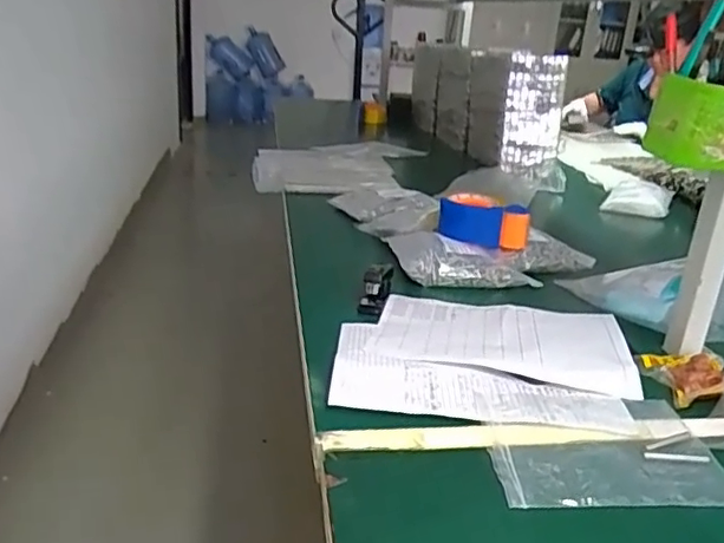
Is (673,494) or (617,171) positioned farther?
(617,171)

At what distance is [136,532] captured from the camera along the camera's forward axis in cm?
200.9

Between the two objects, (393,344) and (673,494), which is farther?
(393,344)

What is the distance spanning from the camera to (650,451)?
1.948ft

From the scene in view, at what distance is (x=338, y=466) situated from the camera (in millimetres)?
548

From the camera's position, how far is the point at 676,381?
0.701 metres

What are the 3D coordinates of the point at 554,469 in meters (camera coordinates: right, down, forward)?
(0.167, 0.171, 0.567)

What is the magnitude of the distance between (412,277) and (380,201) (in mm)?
309

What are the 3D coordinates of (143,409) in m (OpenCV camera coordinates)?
(-0.726, 0.457, 2.201)

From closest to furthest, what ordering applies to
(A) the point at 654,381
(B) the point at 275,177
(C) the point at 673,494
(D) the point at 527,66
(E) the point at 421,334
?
(C) the point at 673,494, (A) the point at 654,381, (E) the point at 421,334, (B) the point at 275,177, (D) the point at 527,66

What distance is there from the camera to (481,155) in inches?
75.49

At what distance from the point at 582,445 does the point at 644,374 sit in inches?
6.88

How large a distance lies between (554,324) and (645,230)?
75.4cm

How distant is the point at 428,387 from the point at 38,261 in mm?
1528

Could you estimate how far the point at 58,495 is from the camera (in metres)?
1.967

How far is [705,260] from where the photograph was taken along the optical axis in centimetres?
72.4

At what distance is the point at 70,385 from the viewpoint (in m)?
2.217

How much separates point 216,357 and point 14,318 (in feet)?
2.151

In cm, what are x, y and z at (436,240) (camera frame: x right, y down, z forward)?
(11.7, -4.9, 103.2)

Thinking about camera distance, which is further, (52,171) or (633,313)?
(52,171)

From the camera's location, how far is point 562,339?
2.601 ft

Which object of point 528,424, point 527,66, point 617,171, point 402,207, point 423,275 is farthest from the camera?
point 617,171

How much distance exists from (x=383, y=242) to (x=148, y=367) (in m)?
1.414
